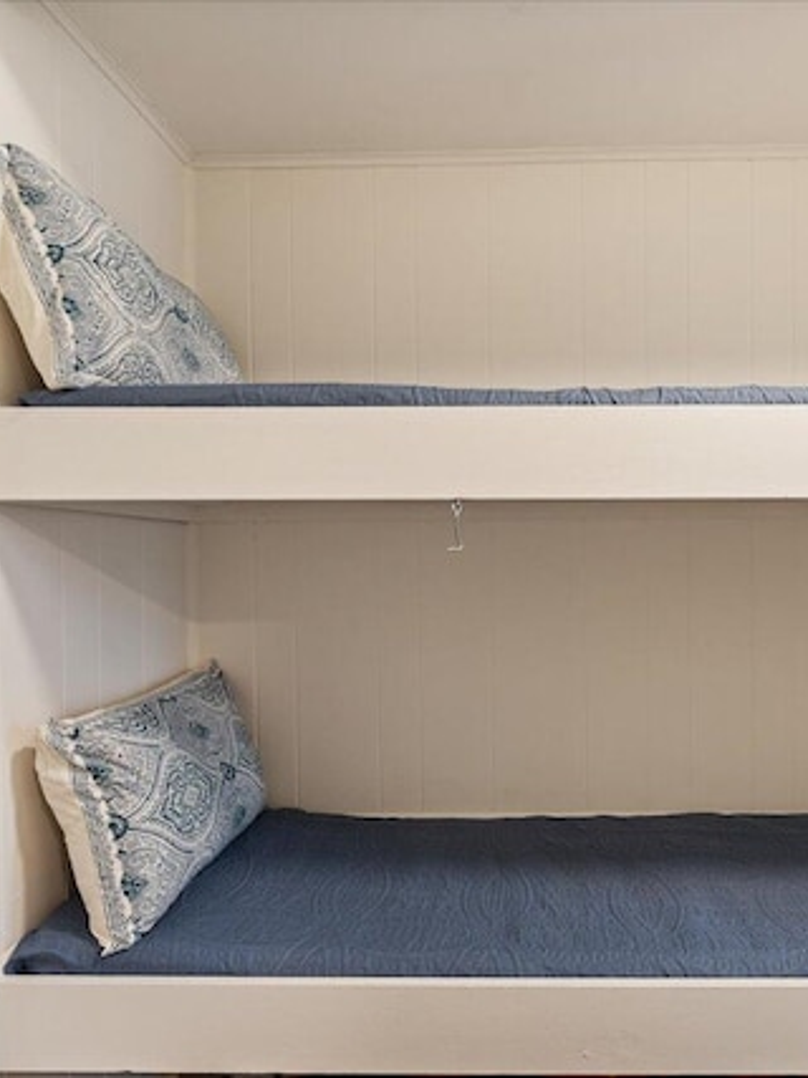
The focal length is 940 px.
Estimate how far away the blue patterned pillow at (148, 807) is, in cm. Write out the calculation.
Edges: (49, 720), (132, 946)
Real span ≈ 31.3 cm
Span in the image = √((132 - 49)² + (946 - 720)²) = 241 px
Depth = focal length · real span / span in the image = 940 · 31.3 / 241 = 122.1 cm
